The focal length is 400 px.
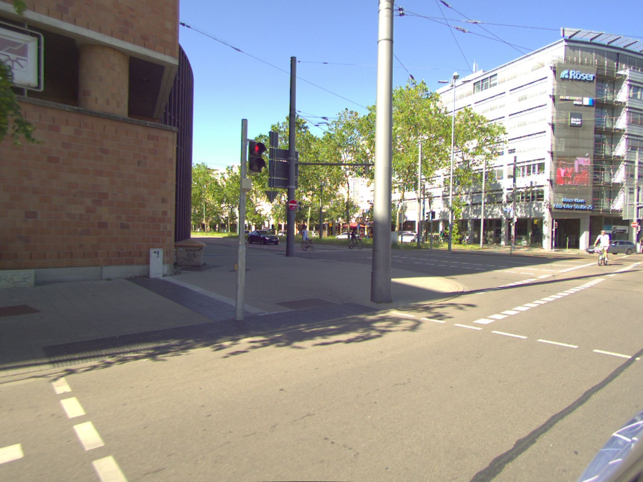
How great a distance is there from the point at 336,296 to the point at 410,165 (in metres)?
44.3

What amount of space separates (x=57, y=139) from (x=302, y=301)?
299 inches

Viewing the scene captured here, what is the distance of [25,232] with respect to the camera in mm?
9675

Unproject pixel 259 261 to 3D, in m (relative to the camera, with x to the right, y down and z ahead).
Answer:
(-2.84, 0.89, 18.06)

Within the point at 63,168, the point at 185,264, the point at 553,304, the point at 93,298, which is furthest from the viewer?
the point at 185,264

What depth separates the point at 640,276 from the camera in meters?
15.9

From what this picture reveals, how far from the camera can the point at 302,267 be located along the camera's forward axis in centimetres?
1634

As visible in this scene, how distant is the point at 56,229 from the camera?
1014 centimetres

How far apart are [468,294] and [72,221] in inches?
423

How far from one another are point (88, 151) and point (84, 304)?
192 inches

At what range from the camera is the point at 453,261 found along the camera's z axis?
2192 cm

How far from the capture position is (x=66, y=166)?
10240 millimetres

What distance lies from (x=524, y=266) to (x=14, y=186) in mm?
20103

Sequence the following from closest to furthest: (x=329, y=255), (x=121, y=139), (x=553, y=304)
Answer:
1. (x=553, y=304)
2. (x=121, y=139)
3. (x=329, y=255)

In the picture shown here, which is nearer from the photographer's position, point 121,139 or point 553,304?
point 553,304

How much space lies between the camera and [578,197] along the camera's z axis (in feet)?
160

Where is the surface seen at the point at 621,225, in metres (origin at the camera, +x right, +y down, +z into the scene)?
(39.41, -1.96, 54.11)

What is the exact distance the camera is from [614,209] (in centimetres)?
5222

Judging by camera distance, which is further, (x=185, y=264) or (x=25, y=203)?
(x=185, y=264)

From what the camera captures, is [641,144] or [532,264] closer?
[532,264]

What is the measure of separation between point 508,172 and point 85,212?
182 ft

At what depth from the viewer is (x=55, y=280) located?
10168mm

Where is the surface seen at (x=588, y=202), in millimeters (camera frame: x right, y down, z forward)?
(31979, -4435, 49092)
